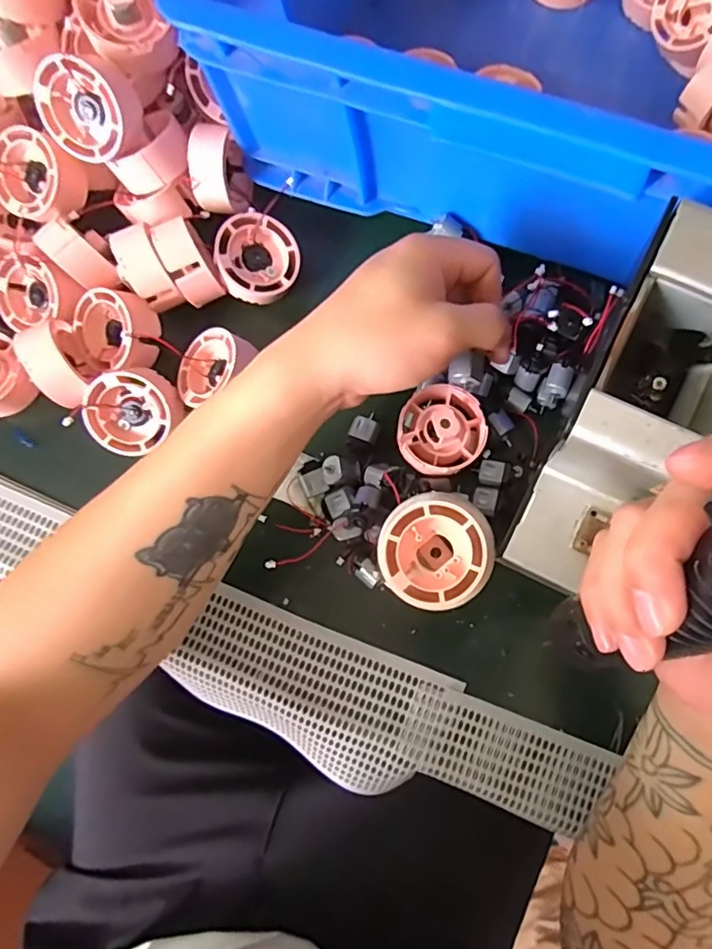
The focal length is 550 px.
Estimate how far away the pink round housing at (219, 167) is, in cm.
37.8
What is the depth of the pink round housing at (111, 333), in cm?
37.4
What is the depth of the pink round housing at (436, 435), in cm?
34.9
